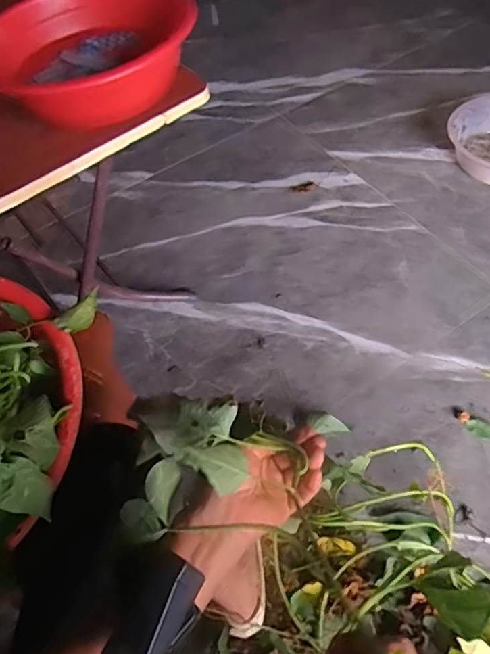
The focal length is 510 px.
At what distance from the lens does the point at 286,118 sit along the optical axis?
1.267 m

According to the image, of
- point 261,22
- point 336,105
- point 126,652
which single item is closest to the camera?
point 126,652

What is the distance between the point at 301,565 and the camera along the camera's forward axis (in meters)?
0.762

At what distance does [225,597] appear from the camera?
0.682 metres

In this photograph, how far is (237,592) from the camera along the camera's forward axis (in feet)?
2.267

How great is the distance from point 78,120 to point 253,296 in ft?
1.687

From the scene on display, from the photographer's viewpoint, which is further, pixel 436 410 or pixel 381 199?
pixel 381 199

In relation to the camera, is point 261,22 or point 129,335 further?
point 261,22

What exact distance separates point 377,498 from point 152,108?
2.004 ft

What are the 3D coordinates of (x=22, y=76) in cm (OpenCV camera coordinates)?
(-30.9, -34.8, 69.8)

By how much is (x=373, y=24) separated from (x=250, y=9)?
41.1 cm

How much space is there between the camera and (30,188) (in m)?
0.612

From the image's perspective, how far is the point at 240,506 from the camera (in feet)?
1.271

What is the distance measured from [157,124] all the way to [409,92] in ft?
2.833

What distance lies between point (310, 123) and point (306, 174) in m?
0.165

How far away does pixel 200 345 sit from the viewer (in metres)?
0.981

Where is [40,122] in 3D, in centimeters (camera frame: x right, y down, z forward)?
(-27.3, -27.2, 67.3)

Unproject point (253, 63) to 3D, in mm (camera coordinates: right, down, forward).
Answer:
(25, -739, 1421)

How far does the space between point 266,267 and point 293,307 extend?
11.0cm

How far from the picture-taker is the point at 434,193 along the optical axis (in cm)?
114.9

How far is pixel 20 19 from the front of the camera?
665 mm

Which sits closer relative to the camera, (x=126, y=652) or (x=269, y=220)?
(x=126, y=652)

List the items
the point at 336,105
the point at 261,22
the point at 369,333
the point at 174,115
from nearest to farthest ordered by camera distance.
the point at 174,115 → the point at 369,333 → the point at 336,105 → the point at 261,22
